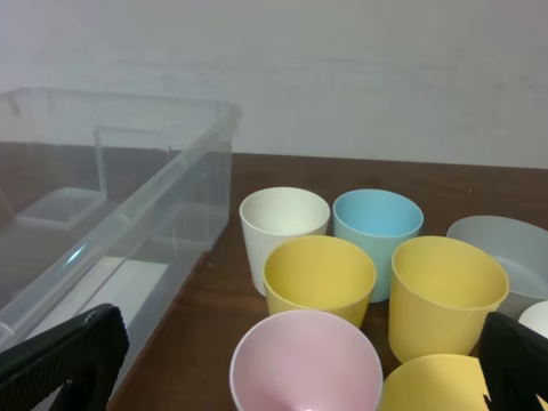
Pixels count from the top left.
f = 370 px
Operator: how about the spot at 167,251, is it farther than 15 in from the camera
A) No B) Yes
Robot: A
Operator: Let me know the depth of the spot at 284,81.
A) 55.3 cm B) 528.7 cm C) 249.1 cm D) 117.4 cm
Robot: A
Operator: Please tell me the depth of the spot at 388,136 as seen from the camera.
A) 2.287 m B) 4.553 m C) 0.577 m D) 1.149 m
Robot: C
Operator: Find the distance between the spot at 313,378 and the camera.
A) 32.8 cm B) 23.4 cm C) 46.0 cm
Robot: B
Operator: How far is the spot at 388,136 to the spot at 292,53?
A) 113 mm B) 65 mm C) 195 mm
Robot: C
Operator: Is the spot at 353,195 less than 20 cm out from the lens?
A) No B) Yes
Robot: A
